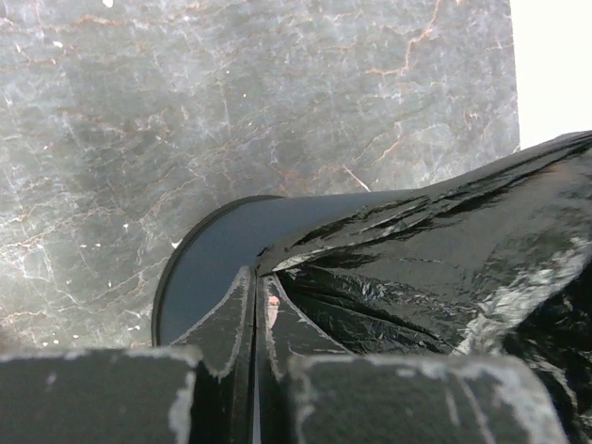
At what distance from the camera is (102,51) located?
0.307 m

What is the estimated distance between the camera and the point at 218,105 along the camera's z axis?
367 millimetres

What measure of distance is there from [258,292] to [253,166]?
0.927ft

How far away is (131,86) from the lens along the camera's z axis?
1.051 ft

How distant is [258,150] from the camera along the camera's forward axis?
0.392 m

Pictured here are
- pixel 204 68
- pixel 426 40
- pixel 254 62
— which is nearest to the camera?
pixel 204 68

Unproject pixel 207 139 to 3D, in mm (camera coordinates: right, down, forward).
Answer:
(-80, -74, 360)

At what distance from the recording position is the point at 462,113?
23.51 inches

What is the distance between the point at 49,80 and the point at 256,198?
194mm

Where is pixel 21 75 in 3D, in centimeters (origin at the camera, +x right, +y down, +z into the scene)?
(-19.7, -10.5, 27.4)

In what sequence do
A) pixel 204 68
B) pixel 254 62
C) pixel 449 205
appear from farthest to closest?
pixel 254 62 → pixel 204 68 → pixel 449 205

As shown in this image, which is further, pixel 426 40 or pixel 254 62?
pixel 426 40

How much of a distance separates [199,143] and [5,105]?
14.8 cm

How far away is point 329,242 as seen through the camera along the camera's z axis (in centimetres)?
16.0

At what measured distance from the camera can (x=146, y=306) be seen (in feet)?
1.070

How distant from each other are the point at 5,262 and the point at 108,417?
1.000ft

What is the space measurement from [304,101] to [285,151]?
61 millimetres

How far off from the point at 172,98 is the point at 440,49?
398 millimetres

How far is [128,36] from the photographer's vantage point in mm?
319

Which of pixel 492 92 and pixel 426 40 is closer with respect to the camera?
pixel 426 40

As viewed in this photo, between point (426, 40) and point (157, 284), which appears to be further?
point (426, 40)

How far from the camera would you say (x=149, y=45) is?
0.329m

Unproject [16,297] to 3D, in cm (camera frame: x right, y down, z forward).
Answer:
(-19.9, 5.4, 27.1)
